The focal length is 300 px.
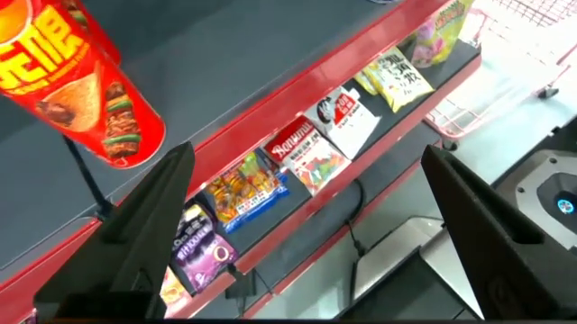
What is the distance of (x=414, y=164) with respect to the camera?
44.50 inches

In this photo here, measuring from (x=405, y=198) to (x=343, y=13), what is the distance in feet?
3.163

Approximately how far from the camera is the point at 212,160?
0.924 feet

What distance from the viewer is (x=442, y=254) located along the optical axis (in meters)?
0.292

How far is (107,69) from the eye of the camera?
20.1cm

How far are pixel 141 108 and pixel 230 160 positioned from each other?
9.2 cm

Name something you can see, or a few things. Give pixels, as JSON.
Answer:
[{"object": "wire cart", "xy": [532, 45]}]

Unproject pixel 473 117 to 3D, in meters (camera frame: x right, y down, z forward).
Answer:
(0.782, -0.201, 1.226)

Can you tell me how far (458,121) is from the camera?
3.998ft

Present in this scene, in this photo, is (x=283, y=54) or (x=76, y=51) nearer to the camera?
(x=76, y=51)

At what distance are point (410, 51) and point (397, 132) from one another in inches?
8.54

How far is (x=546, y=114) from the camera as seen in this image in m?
1.287

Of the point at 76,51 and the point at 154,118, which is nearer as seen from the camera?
the point at 76,51

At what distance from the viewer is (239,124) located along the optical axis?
282 millimetres

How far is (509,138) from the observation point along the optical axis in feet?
4.083

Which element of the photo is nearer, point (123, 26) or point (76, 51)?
point (76, 51)

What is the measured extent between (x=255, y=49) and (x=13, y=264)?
0.966ft

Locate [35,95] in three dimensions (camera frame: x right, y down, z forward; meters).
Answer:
(-0.150, -0.041, 0.175)
